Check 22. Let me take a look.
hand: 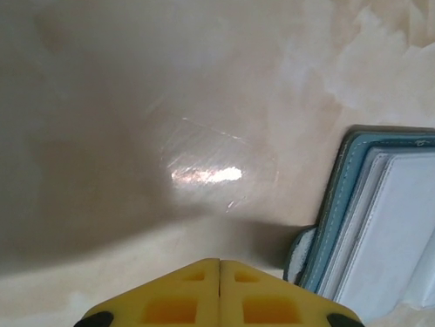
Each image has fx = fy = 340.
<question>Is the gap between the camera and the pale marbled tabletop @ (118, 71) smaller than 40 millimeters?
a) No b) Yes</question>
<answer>a</answer>
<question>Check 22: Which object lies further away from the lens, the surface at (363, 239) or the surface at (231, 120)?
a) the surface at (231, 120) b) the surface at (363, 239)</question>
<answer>b</answer>
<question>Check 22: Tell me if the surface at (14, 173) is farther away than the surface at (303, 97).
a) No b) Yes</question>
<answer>a</answer>
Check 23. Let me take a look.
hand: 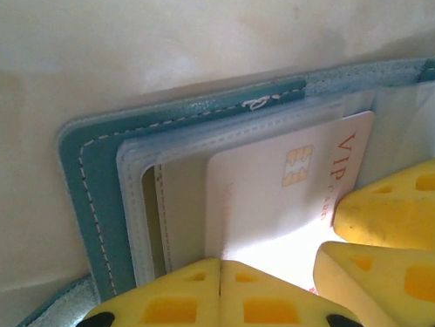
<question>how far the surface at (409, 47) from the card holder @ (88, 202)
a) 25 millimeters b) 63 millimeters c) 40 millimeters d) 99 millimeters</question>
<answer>d</answer>
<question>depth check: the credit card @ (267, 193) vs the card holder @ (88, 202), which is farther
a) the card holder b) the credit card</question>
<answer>b</answer>
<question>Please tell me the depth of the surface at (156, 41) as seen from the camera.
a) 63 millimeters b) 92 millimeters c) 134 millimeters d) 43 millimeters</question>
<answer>a</answer>
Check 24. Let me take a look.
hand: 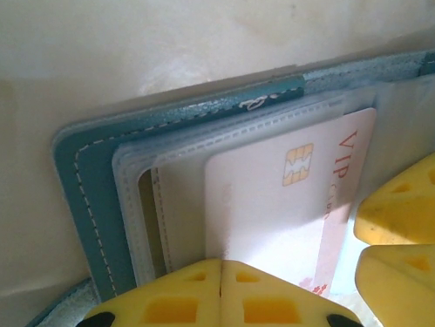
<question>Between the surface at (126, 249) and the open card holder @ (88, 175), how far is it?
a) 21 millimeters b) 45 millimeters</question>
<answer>a</answer>
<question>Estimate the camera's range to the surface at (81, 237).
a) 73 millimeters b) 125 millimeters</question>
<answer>a</answer>
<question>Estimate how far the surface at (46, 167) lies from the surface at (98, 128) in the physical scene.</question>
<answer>13 millimeters.</answer>
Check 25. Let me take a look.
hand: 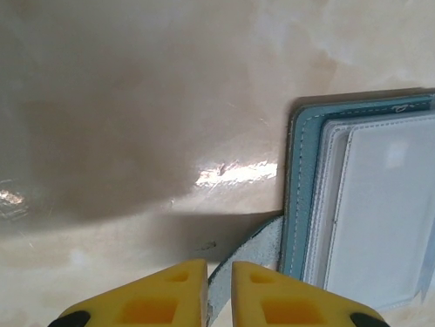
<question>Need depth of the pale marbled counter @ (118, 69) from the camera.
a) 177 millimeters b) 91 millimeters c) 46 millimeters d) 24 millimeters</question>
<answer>b</answer>
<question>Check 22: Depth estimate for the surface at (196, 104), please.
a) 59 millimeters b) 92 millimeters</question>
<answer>b</answer>
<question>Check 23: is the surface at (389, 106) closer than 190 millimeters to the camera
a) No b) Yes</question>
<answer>b</answer>
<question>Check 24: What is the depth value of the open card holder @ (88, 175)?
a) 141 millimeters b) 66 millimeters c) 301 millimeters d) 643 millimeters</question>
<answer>b</answer>
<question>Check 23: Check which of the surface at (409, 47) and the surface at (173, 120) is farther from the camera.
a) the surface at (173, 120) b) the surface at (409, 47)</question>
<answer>b</answer>
